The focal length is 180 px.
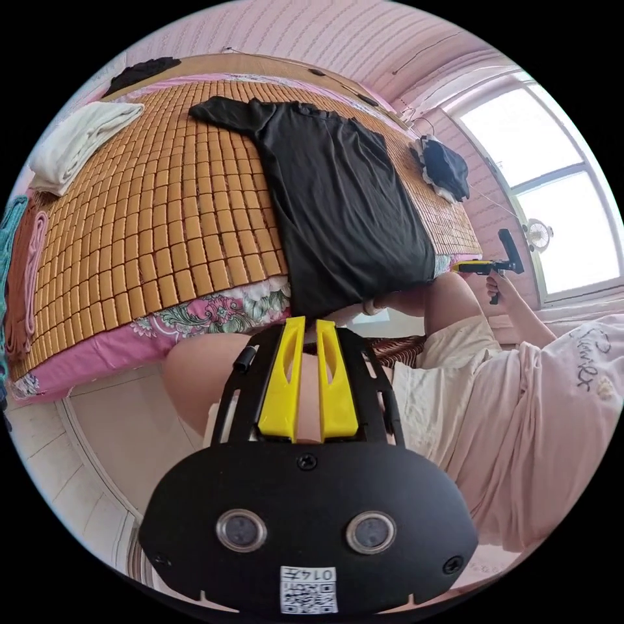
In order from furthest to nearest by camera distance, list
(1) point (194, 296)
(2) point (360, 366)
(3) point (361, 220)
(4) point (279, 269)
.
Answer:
(3) point (361, 220) > (4) point (279, 269) > (1) point (194, 296) > (2) point (360, 366)

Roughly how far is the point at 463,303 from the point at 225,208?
0.64 meters

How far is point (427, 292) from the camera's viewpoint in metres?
0.59

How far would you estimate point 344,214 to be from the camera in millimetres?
358

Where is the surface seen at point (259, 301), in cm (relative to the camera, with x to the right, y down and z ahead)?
(-9.2, -2.6, 28.9)

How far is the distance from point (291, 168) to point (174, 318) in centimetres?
36.3

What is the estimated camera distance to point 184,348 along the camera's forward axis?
0.22 metres

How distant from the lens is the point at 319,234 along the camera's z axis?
32.6 cm

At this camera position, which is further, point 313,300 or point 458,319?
point 458,319

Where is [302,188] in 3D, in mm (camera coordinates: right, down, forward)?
(-27, -264, 319)

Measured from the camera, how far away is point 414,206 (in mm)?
494

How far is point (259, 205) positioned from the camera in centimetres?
28.3

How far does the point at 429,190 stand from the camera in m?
0.65

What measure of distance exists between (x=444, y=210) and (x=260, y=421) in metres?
1.06

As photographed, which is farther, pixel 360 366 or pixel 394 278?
pixel 394 278

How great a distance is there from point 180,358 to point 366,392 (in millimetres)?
247

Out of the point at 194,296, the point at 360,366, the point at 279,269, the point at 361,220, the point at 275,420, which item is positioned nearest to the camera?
the point at 275,420

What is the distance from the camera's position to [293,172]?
1.025ft

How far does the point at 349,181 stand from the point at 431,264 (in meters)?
0.36

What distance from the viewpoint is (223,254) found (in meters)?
0.25

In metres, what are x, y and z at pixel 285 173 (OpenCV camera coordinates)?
(-0.061, -0.293, 0.303)

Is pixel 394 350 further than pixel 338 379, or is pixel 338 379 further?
pixel 394 350

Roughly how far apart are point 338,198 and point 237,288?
0.974ft
